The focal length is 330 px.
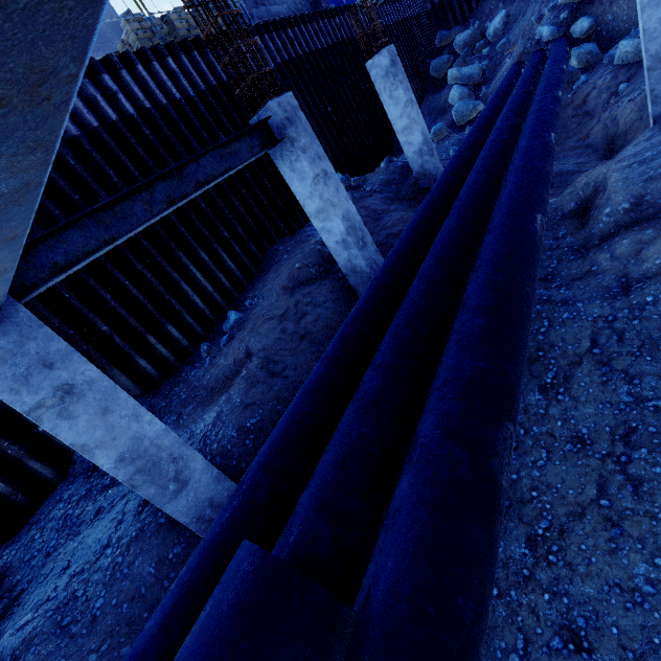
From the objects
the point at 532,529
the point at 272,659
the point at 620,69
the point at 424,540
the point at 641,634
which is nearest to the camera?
the point at 272,659

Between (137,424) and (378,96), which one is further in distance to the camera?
(378,96)

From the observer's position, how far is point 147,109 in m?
8.27

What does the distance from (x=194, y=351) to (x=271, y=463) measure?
19.7ft

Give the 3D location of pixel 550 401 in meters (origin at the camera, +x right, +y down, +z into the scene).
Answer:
(2.86, 0.92, 4.35)

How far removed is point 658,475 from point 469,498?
2.52m

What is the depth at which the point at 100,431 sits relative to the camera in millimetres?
3113

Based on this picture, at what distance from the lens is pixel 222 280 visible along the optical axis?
9.17 metres

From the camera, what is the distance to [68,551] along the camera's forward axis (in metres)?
5.06

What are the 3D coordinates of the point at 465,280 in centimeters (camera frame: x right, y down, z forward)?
(174, -64, 431)

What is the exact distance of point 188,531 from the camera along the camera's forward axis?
4.55 m

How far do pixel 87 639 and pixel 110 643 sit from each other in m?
0.33

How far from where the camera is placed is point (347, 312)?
7.03m

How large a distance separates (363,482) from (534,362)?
3.53 metres

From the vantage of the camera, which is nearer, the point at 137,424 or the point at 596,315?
the point at 137,424

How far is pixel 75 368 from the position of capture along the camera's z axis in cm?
303

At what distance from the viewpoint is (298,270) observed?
8.38 m

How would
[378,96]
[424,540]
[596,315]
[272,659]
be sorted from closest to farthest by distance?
[272,659] → [424,540] → [596,315] → [378,96]

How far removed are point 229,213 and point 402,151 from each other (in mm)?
11150

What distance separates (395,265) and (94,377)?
403cm

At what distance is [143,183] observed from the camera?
382 centimetres

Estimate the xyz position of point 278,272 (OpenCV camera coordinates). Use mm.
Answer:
(-1401, -1562, 9020)

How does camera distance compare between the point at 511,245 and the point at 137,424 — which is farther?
the point at 511,245
